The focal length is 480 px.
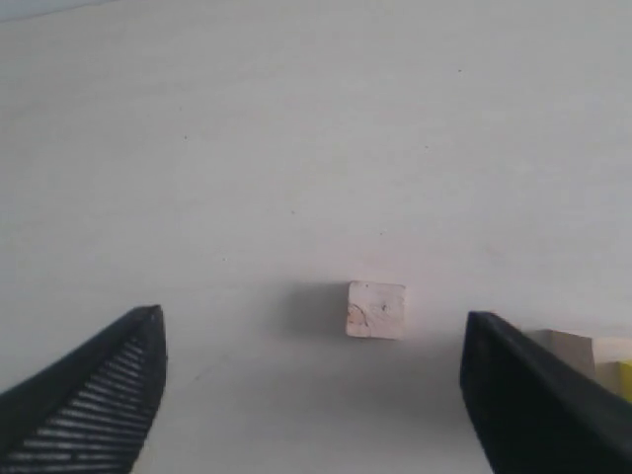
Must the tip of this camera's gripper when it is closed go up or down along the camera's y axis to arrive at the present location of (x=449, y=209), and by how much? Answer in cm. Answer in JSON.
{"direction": "up", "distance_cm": 3.6}

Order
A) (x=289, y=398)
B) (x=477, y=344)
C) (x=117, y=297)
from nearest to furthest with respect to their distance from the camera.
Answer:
(x=477, y=344) < (x=289, y=398) < (x=117, y=297)

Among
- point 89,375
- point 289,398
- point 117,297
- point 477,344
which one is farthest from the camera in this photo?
point 117,297

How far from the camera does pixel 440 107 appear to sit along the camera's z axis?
1.301ft

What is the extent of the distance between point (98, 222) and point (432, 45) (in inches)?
12.81

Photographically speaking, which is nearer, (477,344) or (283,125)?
(477,344)

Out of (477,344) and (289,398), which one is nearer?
(477,344)

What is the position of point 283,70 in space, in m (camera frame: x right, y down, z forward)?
(-0.026, -0.126, 0.427)

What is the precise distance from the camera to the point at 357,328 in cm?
34.4

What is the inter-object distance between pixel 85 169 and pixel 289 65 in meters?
0.21

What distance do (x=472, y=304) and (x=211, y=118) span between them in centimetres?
26.8

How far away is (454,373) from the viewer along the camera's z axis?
0.36 metres

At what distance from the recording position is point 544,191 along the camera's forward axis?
372mm

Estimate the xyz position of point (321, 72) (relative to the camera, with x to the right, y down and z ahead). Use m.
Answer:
(0.006, -0.123, 0.420)

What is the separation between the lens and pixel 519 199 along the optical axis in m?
0.38

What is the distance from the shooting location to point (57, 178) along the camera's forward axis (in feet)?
1.47

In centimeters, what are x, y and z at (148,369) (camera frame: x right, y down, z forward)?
(-3.7, 3.4, 10.8)

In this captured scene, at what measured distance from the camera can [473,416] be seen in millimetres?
114

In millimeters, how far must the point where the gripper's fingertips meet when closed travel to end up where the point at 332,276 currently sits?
272

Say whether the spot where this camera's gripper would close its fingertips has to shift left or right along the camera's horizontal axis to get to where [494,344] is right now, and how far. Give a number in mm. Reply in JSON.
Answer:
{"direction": "right", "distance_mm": 36}

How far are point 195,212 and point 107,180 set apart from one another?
9.0cm

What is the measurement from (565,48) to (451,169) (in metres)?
0.13

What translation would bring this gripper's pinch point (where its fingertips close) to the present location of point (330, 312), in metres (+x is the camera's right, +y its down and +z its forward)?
(0.011, 0.046, 0.267)

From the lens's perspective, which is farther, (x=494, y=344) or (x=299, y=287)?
(x=299, y=287)

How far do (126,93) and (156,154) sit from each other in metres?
0.07

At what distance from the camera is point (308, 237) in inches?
15.69

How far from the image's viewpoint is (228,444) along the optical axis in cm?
38.4
